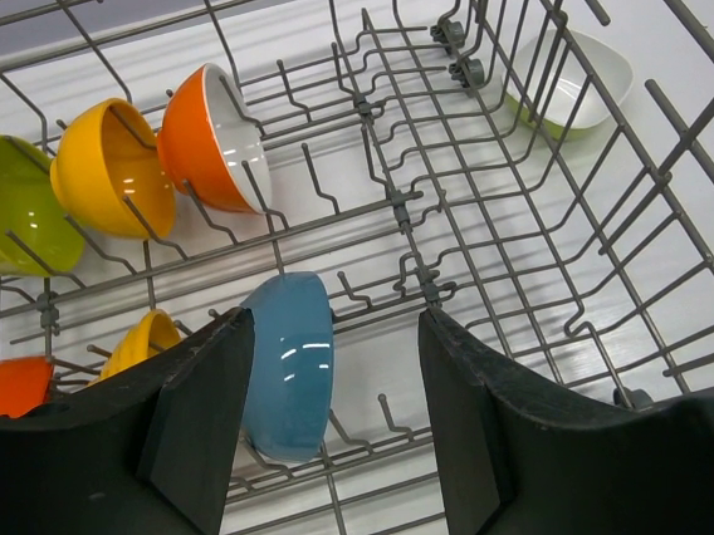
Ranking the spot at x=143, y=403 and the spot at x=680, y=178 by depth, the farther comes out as the spot at x=680, y=178.
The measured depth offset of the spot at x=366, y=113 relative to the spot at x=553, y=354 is 83 mm.
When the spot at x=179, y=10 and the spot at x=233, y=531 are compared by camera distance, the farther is the spot at x=179, y=10.
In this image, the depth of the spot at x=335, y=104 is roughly 466 mm.
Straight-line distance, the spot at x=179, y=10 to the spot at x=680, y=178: 536 mm.
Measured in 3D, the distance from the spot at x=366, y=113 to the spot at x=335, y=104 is 37 mm.
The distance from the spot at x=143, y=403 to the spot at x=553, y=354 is 342 mm.
